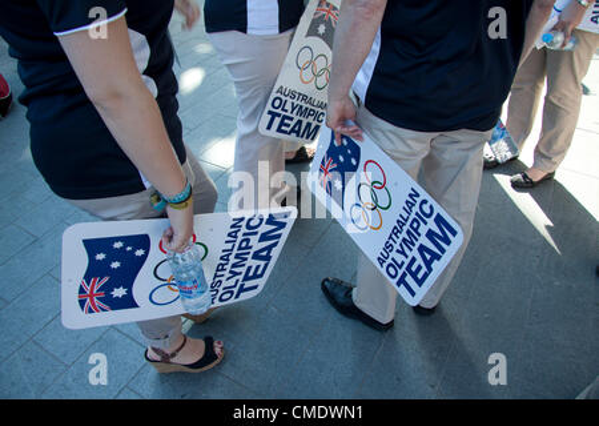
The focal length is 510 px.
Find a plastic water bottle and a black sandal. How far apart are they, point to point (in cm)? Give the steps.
Plastic water bottle: at (191, 280), depth ≈ 123.5 cm
Black sandal: at (187, 368), depth ≈ 150.4 cm
Offset in the image plane ≈ 30.2 cm
Depth offset = 150.4 − 123.5 = 26.9 cm
Straight-line distance = √(offset in the image plane² + depth offset²) = √(30.2² + 26.9²) = 40.4 cm
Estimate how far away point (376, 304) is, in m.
1.566
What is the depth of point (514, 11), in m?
1.107
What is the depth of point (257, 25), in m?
1.481
